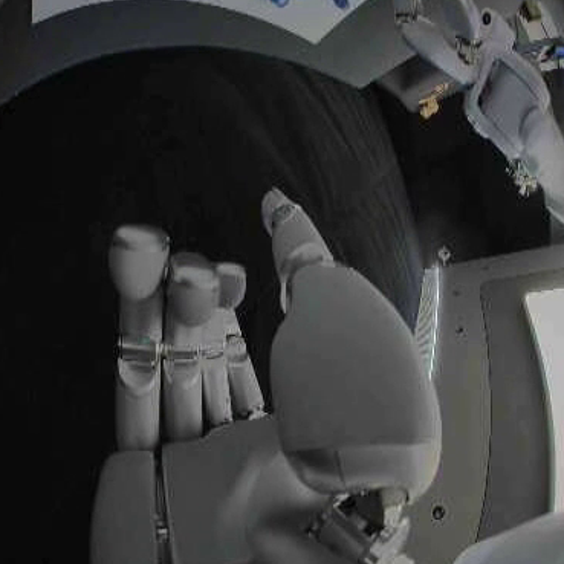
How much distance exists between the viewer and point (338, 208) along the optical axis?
113.6 cm

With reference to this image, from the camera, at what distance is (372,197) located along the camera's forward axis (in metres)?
1.505

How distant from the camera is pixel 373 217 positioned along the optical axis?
1.496 meters

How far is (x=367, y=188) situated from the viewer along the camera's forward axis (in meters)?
1.456

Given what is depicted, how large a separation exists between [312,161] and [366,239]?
618 mm

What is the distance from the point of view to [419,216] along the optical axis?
2.514 metres

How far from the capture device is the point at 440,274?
97.97 inches

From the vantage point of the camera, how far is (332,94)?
1.242 meters

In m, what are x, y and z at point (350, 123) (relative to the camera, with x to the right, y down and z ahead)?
(0.542, -0.983, 1.384)

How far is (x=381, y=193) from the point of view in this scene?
1662mm

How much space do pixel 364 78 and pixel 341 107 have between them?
3.156 feet

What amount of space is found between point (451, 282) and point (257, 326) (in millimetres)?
2910

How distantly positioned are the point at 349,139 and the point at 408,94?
1.670 ft

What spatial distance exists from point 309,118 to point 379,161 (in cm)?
107.3

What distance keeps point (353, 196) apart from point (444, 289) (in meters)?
2.064

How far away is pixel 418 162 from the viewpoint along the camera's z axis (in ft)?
7.279

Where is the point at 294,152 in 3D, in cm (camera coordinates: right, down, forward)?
(6.3, -49.0, 90.5)

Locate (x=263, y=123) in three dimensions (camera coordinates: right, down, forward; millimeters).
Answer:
(-69, -542, 781)
